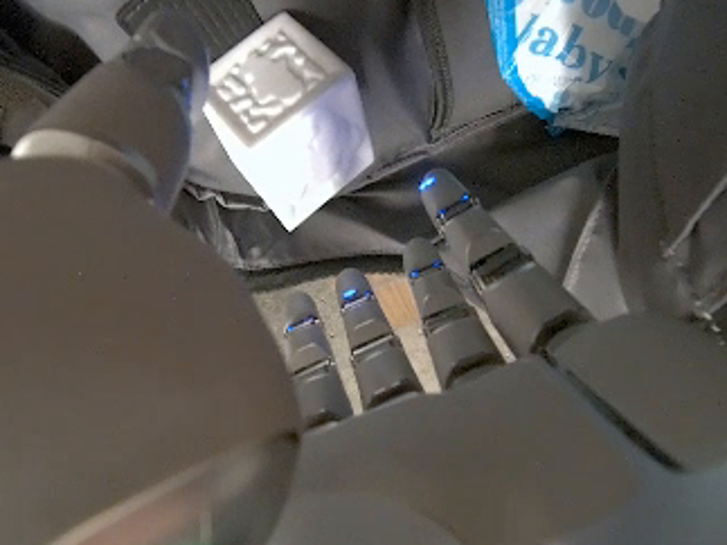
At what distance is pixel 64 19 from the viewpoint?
17.3 centimetres

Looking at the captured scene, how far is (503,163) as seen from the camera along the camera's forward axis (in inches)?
12.12

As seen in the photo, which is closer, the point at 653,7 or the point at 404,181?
the point at 653,7

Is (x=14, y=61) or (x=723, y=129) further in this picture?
(x=14, y=61)

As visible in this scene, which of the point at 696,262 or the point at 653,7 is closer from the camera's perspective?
the point at 696,262

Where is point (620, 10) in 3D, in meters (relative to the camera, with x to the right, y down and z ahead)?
(0.110, -0.104, 0.216)

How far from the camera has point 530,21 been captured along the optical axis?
0.704 feet

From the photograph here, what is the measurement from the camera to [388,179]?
1.004ft

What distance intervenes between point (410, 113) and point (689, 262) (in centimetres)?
18.4

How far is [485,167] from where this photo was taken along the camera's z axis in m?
0.310

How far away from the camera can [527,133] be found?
302 mm

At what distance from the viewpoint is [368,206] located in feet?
1.012

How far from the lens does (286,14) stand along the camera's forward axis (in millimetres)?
214

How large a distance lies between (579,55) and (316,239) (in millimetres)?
162

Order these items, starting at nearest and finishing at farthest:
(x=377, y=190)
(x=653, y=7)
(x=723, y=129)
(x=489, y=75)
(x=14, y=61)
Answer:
(x=723, y=129), (x=14, y=61), (x=653, y=7), (x=489, y=75), (x=377, y=190)

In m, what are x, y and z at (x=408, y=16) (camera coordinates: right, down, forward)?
(0.021, -0.110, 0.234)

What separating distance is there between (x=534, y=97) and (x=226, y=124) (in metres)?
0.152

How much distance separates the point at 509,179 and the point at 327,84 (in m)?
0.148

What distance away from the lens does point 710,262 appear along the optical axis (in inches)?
4.47

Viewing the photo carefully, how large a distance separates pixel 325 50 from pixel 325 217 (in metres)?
0.109

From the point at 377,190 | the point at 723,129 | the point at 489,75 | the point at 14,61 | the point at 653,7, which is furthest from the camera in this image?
the point at 377,190

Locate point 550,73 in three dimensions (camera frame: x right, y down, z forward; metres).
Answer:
(0.088, -0.086, 0.236)

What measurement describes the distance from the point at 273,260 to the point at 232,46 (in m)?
0.113
